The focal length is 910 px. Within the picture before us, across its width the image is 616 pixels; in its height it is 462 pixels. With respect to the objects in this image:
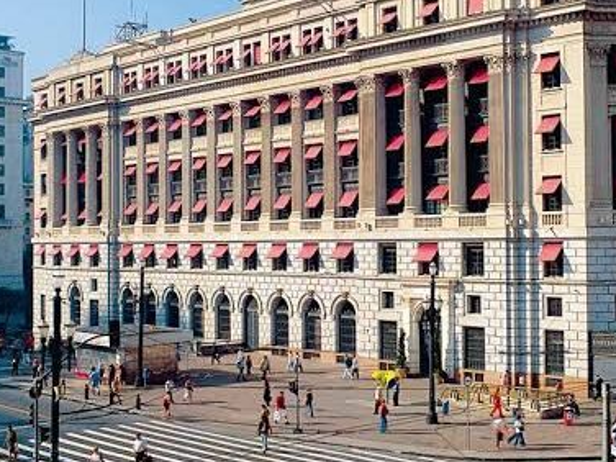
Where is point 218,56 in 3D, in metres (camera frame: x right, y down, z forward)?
(-7.73, -15.19, 80.63)

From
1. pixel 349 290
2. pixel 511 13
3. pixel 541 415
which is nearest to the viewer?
pixel 541 415

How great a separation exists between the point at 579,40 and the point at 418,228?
628 inches

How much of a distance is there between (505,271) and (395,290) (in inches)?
368

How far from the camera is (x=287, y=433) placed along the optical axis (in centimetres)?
4483

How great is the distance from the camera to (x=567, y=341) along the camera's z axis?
175 ft

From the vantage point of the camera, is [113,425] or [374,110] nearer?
[113,425]

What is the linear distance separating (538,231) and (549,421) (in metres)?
13.1

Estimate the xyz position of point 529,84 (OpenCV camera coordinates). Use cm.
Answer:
(1383, -915, 5628)

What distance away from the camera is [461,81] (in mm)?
59262

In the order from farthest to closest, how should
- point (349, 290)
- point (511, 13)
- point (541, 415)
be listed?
point (349, 290) > point (511, 13) > point (541, 415)

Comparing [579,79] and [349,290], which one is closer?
[579,79]

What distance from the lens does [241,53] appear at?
257 ft

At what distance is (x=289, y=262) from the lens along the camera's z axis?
72.2m

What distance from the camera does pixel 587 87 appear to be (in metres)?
53.4

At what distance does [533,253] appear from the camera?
181 ft

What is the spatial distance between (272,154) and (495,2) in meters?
24.5

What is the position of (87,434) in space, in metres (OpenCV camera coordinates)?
(-10.83, 10.06, 45.61)

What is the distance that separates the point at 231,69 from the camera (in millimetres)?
78562

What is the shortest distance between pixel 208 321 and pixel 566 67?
39.2m

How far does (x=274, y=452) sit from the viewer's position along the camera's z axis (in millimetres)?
40758

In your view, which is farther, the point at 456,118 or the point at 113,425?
the point at 456,118

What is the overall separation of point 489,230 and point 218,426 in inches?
826
